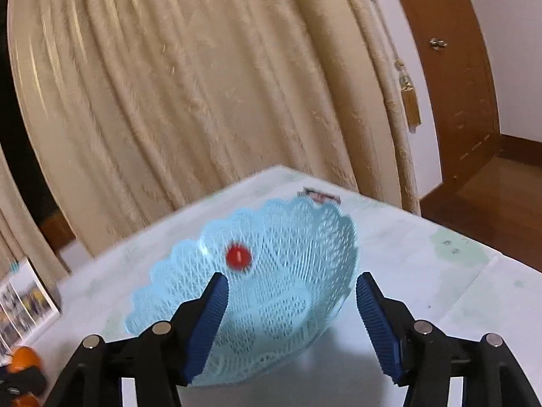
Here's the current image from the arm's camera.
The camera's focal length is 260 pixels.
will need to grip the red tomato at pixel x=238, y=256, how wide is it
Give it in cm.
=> I'd say 3.1 centimeters.
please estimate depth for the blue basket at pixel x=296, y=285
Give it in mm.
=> Roughly 232 millimeters.
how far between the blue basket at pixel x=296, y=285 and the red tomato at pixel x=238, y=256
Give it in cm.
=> 7.8 centimeters or so.
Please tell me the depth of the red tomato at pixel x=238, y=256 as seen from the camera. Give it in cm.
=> 27.5 centimeters, roughly.
